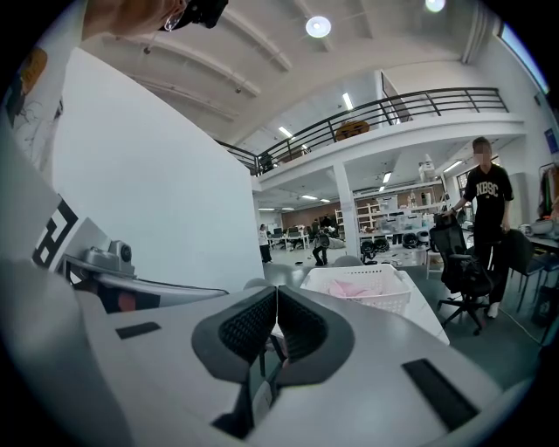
What is the distance between the camera and pixel (319, 104), in m? Leave out the unit. Answer: 4.10
Now determine: pixel (166, 178) or pixel (262, 105), which is farther from the camera? Answer: pixel (262, 105)
What's the spatial distance between pixel (256, 171) and pixel (343, 261), in m? Leave out the unit. Answer: 3.87
Can you tell me which is farther away, pixel (343, 261) or pixel (383, 168)? Answer: pixel (383, 168)
From the camera, how far is pixel (256, 171), in m? Leave out the unit. Answer: 4.20
I want to know how far pixel (268, 267) is from the camera. (in m) Leave out the unit. Answer: 3.97
